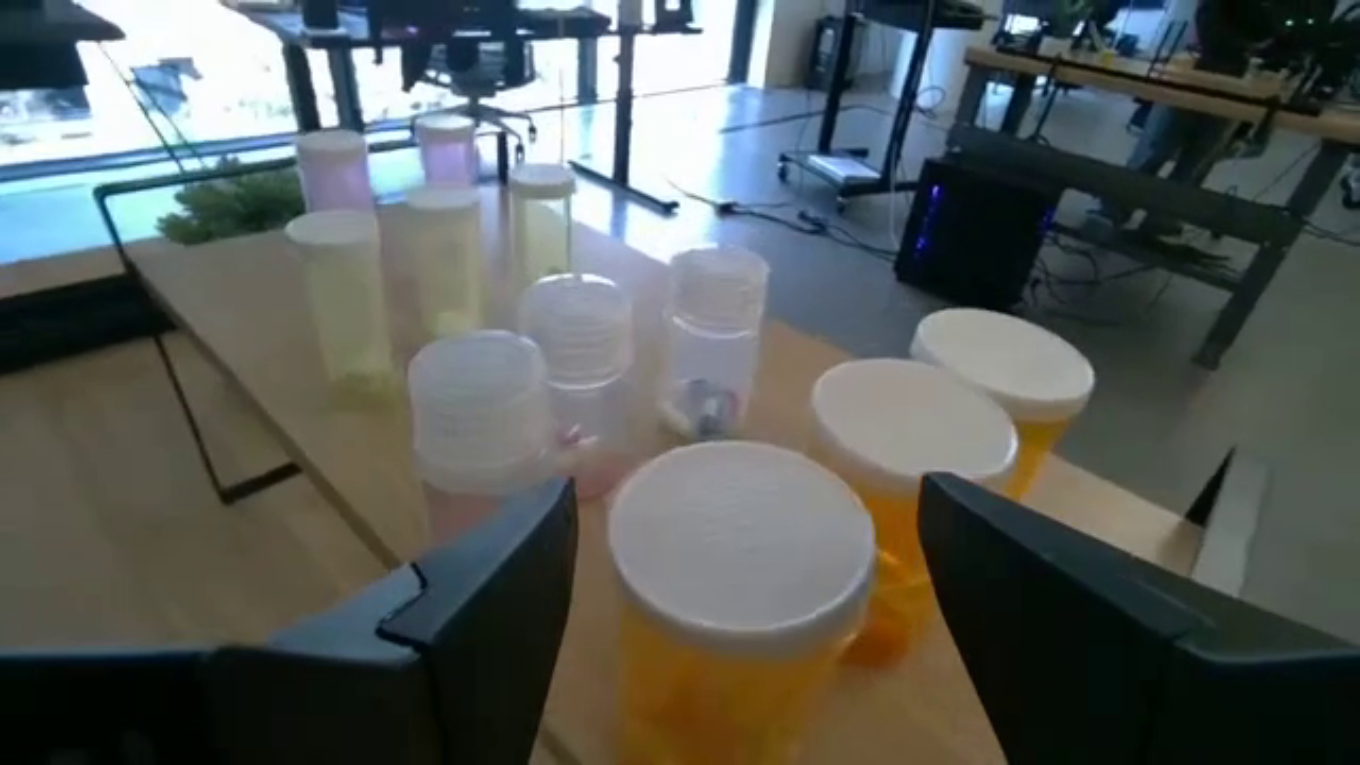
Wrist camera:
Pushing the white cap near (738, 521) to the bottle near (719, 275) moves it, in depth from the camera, farther
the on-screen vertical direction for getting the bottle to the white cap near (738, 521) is down
